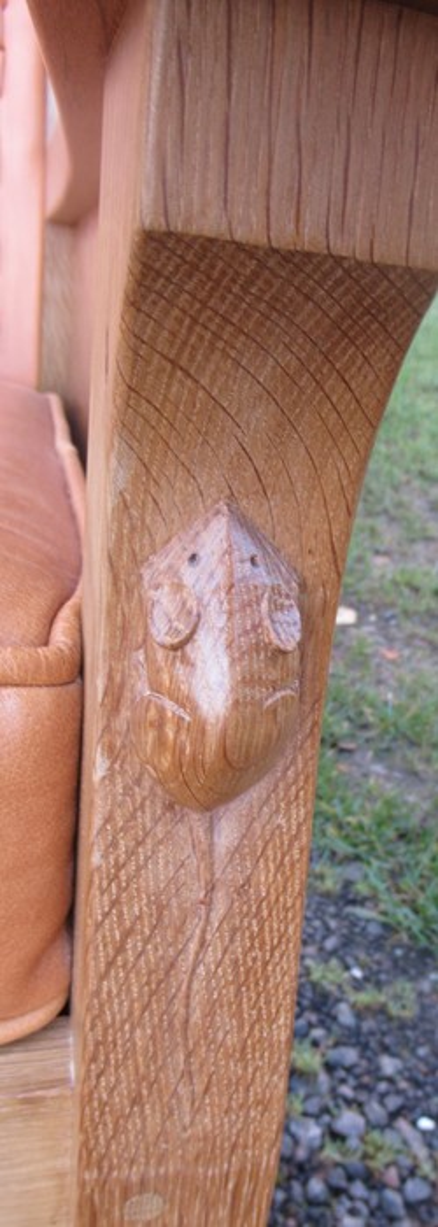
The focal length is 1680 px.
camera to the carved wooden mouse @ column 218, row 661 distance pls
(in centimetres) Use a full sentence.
In this image, the depth of the carved wooden mouse @ column 218, row 661 is roughly 32.6 centimetres.

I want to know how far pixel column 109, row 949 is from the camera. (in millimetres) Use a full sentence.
The z-distance from the camera to pixel column 109, row 949 is 351 millimetres.

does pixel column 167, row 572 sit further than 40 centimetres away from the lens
No.

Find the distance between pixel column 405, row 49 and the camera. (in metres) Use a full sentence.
Measured from the camera, pixel column 405, row 49 is 0.300 metres away.

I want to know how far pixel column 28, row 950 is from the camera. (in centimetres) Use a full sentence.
The depth of pixel column 28, row 950 is 36.5 centimetres.

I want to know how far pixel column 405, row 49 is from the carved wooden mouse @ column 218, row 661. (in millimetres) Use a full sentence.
The distance of pixel column 405, row 49 from the carved wooden mouse @ column 218, row 661 is about 118 millimetres.

